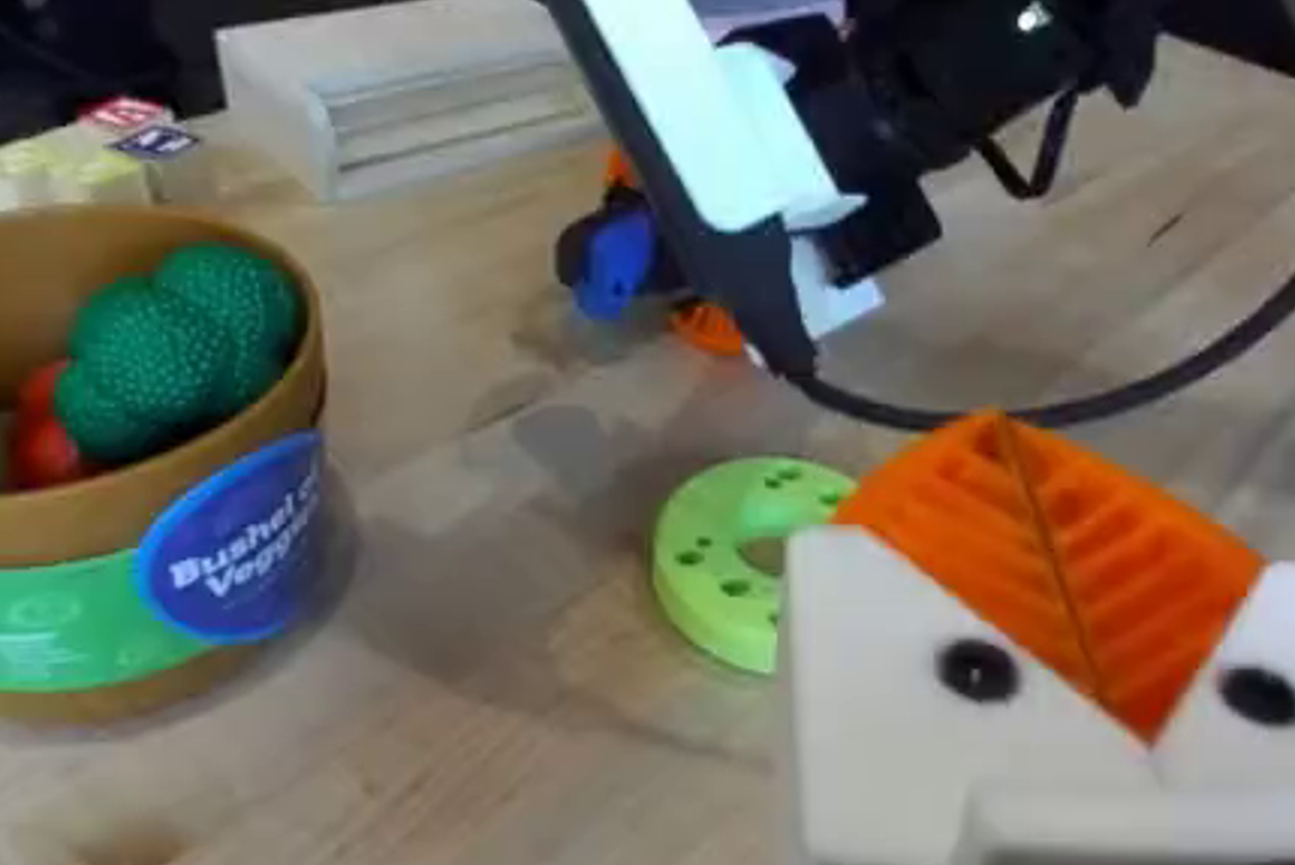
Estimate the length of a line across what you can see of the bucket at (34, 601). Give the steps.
Real size ≈ 15.4 cm
Opposite edges: (51, 212), (51, 721)
Apparent size = 721 − 212 = 509 px
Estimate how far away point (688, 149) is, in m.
0.267
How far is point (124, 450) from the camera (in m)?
0.294
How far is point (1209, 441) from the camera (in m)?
0.480
